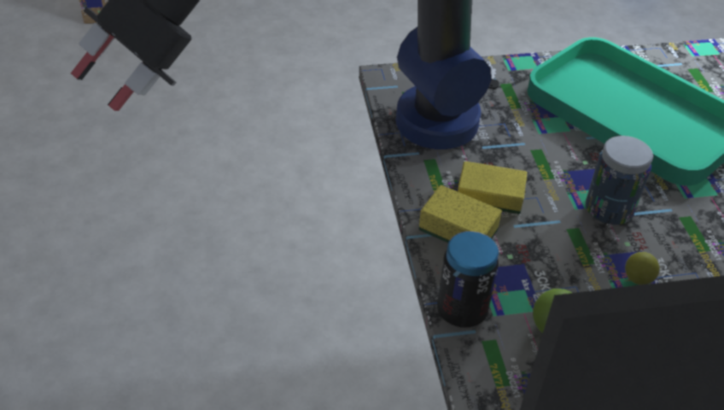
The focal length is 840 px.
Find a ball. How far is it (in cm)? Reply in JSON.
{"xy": [642, 268], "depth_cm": 107.3}
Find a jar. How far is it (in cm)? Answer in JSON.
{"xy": [619, 179], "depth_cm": 111.3}
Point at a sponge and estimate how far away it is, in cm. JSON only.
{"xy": [493, 185], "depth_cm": 118.0}
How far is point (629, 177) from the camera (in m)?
1.109
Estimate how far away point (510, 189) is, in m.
1.176
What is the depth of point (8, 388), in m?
1.745
